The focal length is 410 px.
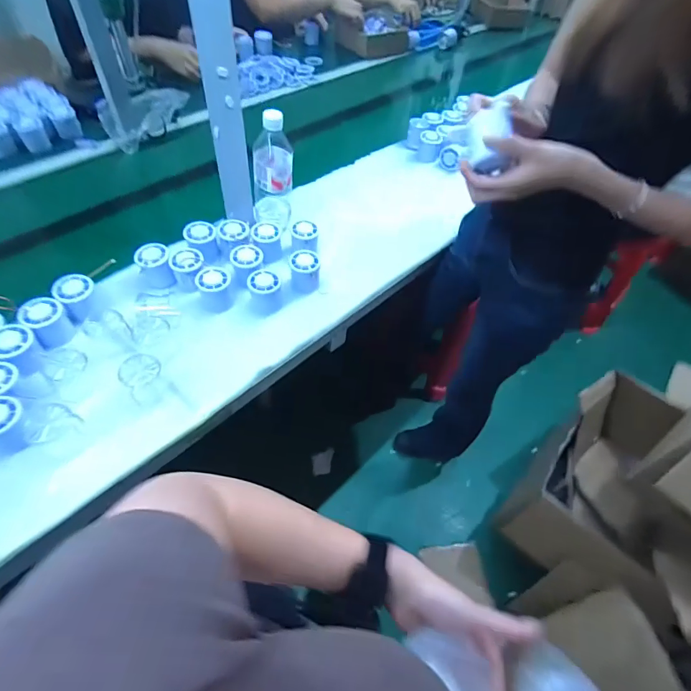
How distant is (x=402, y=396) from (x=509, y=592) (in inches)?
27.03

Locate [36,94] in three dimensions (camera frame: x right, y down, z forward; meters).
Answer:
(-0.774, -0.627, 1.027)

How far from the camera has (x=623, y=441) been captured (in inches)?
50.16

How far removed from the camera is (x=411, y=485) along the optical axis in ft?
4.42

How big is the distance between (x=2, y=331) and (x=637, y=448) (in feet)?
5.11

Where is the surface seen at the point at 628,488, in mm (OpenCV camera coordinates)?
(747, 377, 1082)

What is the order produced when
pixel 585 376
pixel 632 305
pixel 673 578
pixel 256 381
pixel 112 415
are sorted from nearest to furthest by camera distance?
pixel 256 381 → pixel 112 415 → pixel 673 578 → pixel 585 376 → pixel 632 305

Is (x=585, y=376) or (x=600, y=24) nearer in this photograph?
(x=600, y=24)

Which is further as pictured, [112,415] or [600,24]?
[112,415]

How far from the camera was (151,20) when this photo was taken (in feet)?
3.56

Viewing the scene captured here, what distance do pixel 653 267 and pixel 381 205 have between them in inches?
76.22

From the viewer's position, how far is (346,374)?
1.37 metres

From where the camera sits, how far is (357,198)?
3.481ft

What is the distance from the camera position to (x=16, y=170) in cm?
96.3

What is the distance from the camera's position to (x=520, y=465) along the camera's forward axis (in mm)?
1361

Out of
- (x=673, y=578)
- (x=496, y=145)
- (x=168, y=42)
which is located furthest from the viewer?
(x=168, y=42)

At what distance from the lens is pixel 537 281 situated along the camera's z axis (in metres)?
0.68

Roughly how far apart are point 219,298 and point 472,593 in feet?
3.68

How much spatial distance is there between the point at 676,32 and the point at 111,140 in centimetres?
109.8

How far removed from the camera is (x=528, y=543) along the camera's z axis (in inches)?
40.83

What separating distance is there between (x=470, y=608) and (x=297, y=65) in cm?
155.2

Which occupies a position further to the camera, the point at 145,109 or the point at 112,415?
the point at 145,109

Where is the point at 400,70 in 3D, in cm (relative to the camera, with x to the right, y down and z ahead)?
(21.9, -109.5, 162.9)
